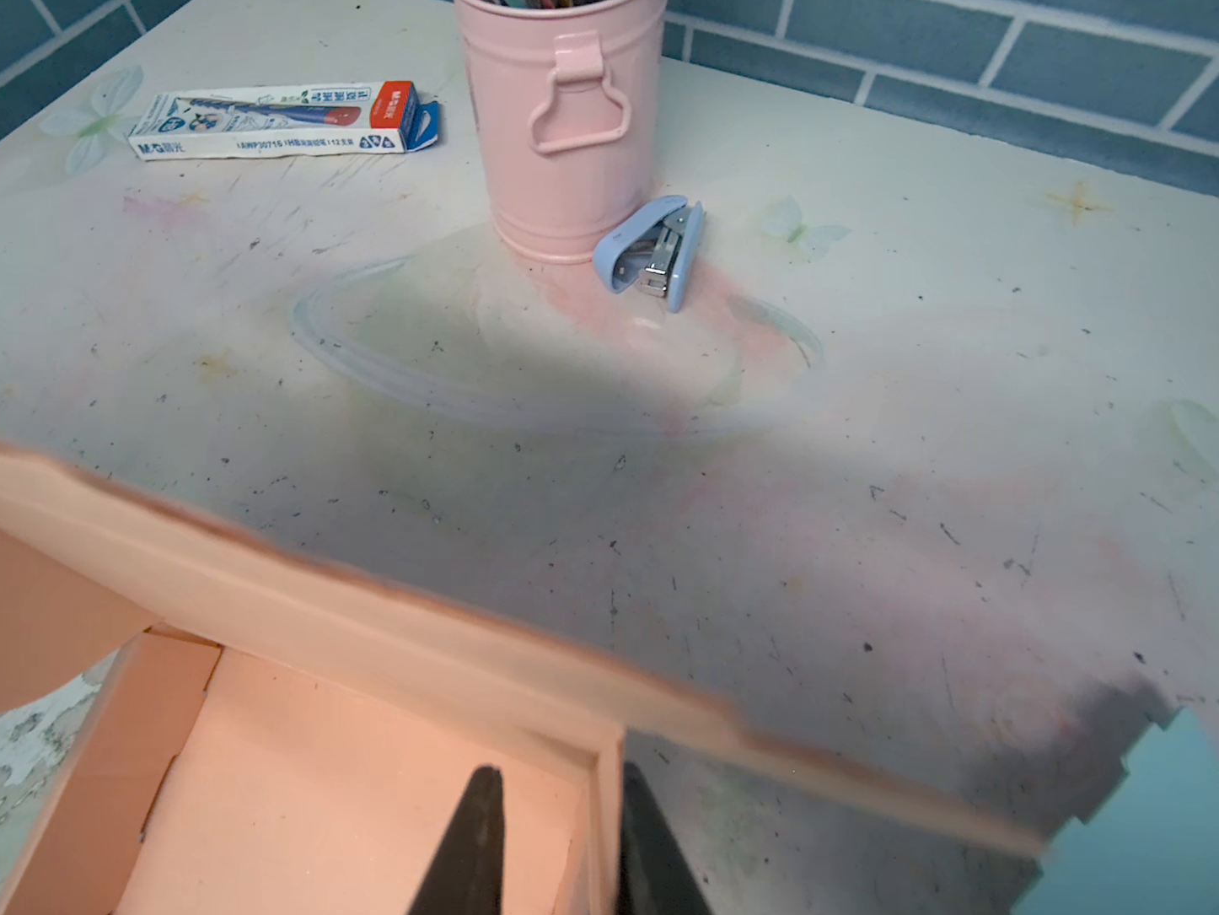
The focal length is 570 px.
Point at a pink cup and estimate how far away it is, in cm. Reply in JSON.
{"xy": [562, 67], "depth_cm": 22.6}
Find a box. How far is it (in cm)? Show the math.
Pixel: (326, 119)
Edges: (135, 125), (439, 115)
Apparent size = √((439 - 135)² + (125 - 115)²) = 304 px
Physical size ≈ 20.3 cm
Depth = focal length × physical size / apparent size = 570 × 20.3 / 304 = 38.1 cm
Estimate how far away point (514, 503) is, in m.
0.255
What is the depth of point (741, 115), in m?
0.363
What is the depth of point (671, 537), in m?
0.243
